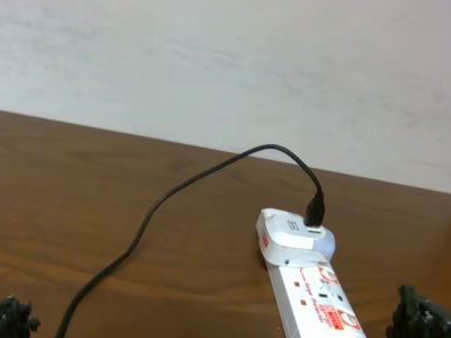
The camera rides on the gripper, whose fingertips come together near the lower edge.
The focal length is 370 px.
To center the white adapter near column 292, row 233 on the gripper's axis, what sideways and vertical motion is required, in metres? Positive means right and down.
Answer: [0.083, 0.101]
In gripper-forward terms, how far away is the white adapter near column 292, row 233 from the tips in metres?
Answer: 0.227
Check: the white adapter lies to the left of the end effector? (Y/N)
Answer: N
